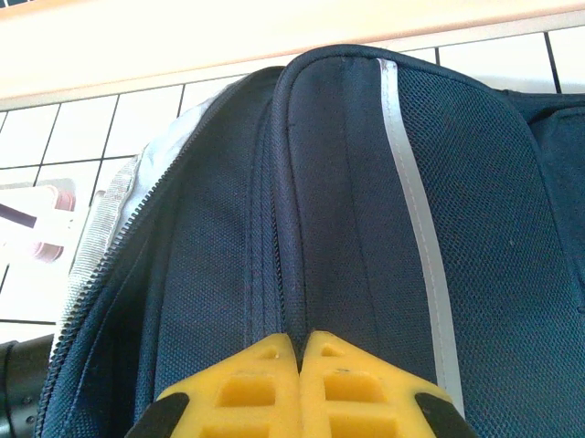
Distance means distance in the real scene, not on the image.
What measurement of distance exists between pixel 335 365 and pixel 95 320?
7.7cm

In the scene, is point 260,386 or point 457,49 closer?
point 260,386

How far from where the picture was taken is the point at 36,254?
0.411m

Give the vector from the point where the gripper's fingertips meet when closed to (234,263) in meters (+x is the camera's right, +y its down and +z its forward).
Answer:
(-0.023, -0.020, 0.036)

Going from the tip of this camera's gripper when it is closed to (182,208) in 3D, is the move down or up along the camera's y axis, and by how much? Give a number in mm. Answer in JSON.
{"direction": "up", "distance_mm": 40}

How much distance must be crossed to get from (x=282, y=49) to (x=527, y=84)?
0.259 meters

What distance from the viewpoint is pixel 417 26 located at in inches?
15.25

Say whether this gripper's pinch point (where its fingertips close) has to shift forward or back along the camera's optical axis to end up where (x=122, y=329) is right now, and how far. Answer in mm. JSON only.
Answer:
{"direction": "forward", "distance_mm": 26}

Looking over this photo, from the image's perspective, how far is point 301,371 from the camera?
0.233 ft

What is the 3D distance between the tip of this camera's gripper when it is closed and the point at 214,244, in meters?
0.057

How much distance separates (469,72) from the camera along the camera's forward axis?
1.169ft

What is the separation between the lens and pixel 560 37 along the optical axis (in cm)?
34.3

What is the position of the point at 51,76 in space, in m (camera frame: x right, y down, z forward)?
(-0.334, -0.204, 0.496)

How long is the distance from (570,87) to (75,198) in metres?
0.538

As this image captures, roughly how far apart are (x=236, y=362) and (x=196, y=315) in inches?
2.04

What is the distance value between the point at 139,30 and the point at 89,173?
0.598 feet

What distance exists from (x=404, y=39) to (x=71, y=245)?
1.448 ft

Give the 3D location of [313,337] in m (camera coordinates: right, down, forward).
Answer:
(0.005, 0.027, 0.086)

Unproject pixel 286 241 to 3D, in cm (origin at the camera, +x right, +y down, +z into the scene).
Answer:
(-0.2, 0.6, 11.2)

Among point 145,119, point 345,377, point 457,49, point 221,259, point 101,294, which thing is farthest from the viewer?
point 145,119

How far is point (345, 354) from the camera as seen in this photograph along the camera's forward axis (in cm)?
7.7

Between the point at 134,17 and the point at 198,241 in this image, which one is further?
the point at 134,17

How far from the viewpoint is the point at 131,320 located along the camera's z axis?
0.121 m

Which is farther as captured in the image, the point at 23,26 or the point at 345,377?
the point at 23,26

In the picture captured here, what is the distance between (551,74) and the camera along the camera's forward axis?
333mm

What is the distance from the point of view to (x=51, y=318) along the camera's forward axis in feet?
1.275

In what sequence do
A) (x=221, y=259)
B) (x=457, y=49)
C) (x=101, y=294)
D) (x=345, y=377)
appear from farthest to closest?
1. (x=457, y=49)
2. (x=221, y=259)
3. (x=101, y=294)
4. (x=345, y=377)
